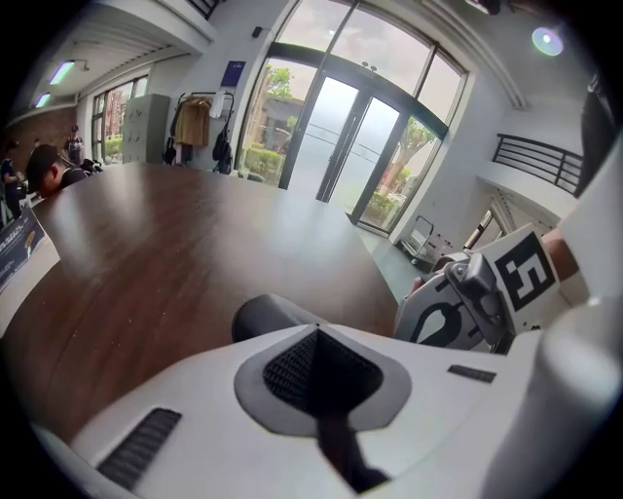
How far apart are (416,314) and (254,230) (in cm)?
29.9

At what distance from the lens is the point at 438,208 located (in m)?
2.490

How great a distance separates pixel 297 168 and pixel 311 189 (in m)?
0.472

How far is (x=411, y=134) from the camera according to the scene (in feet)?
6.609

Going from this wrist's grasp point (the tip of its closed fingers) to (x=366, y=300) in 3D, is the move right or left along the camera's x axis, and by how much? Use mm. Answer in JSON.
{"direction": "right", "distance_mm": 81}

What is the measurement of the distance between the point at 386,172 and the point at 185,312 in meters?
3.205

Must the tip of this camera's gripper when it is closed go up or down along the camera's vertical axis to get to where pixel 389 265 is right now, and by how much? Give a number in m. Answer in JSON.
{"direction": "down", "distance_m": 0.185}

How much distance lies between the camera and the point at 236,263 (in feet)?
0.668

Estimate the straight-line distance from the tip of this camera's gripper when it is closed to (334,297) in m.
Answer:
0.114

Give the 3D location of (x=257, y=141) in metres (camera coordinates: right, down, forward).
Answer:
(-1.027, -1.942, 2.172)

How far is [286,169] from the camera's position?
244.1cm

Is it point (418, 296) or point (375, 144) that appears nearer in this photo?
point (418, 296)

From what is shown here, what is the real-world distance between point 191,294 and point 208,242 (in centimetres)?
10.5

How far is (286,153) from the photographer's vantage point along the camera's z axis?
230.0 cm

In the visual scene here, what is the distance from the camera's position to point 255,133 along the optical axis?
6.817 feet

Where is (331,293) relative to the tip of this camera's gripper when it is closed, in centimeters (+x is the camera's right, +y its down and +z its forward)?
(1.8, 1.4, 11.4)

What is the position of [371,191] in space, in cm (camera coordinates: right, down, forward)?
(110.5, -116.4, 267.5)

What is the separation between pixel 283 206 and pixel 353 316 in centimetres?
37.5

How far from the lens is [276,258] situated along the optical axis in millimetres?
245

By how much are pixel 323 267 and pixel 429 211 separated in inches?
133.07

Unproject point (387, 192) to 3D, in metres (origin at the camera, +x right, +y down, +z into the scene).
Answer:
(1.479, -1.184, 2.700)

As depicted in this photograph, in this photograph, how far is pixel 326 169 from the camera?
2.465 m

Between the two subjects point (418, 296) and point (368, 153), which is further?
point (368, 153)

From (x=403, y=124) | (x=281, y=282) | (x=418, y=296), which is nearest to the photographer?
(x=418, y=296)

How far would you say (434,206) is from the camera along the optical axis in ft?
8.112

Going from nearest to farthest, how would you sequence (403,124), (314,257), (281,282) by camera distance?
(281,282) < (314,257) < (403,124)

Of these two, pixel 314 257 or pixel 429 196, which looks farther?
pixel 429 196
